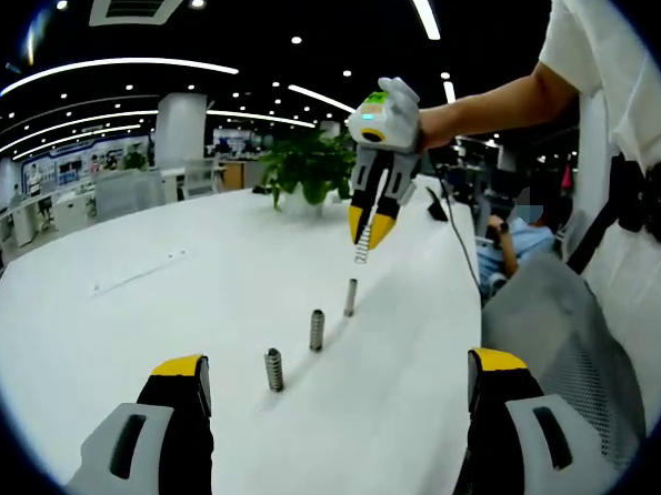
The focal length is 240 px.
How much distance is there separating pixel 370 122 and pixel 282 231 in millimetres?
475

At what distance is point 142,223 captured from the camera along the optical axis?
63.4cm

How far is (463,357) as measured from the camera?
0.256 m

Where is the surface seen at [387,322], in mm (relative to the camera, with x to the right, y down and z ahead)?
(83, 111, 329)

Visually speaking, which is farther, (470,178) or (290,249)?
(470,178)

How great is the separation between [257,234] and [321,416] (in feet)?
1.667

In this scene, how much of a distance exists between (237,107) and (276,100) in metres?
1.048

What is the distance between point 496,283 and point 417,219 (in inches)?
18.63

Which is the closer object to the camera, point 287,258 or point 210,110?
point 287,258

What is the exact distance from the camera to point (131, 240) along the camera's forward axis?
0.499m

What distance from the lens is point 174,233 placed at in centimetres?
57.5

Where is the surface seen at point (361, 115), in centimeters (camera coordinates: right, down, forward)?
(3.3, -14.0, 22.2)

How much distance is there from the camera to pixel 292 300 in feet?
1.194

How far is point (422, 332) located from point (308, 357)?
169mm

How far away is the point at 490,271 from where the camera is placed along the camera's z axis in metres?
0.965

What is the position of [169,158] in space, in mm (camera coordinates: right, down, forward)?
(-3560, -1969, 4034)

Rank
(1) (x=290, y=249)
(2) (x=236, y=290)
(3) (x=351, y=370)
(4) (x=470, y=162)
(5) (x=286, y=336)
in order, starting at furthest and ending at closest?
(4) (x=470, y=162) → (1) (x=290, y=249) → (2) (x=236, y=290) → (5) (x=286, y=336) → (3) (x=351, y=370)

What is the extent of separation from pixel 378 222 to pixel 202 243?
45.1 cm

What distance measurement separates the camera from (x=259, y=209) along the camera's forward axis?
0.865 meters

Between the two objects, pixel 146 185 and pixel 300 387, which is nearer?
pixel 300 387

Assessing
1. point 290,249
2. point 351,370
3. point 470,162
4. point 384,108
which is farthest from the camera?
point 470,162

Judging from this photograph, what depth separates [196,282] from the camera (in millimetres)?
373

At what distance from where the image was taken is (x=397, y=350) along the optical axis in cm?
27.6
